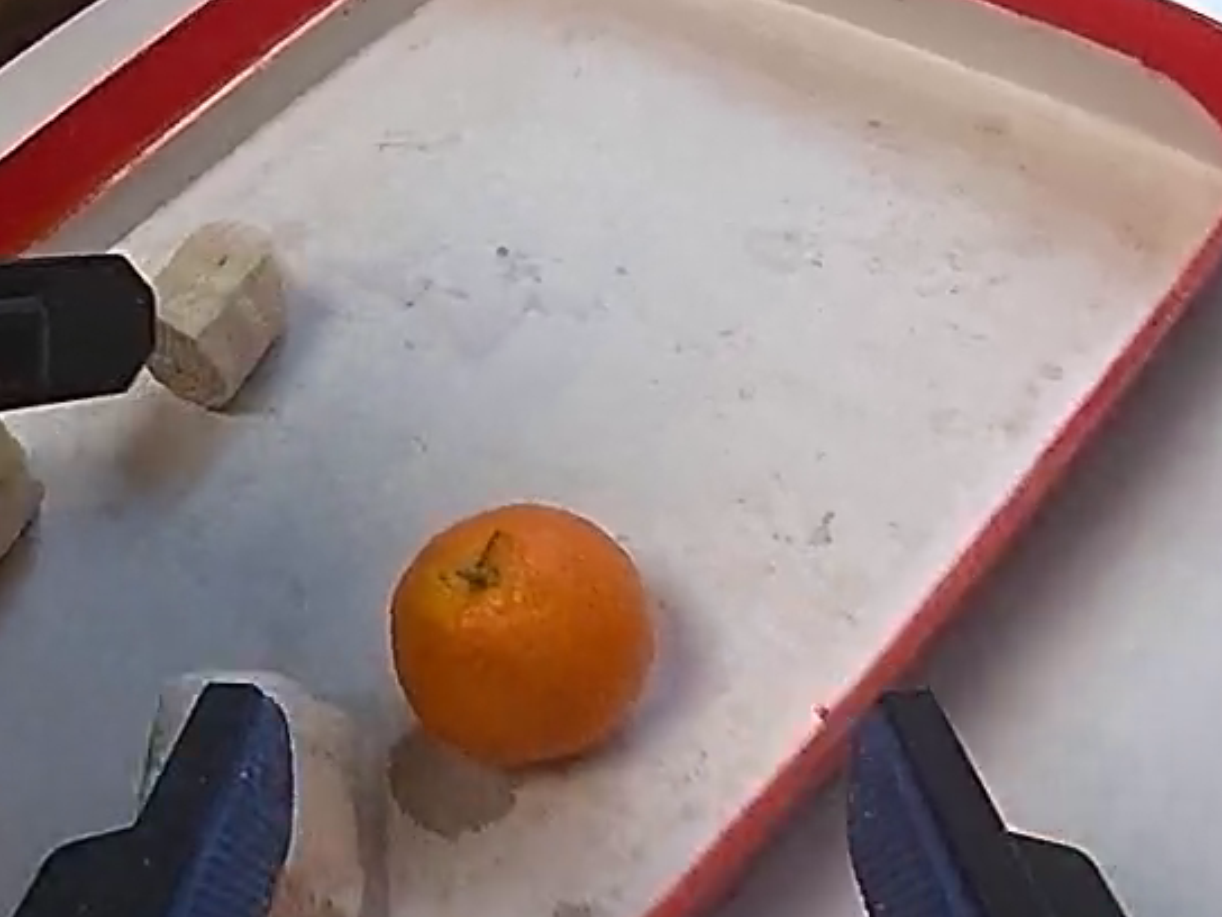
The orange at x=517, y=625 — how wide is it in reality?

3.4 cm.

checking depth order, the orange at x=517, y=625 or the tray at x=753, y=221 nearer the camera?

The orange.

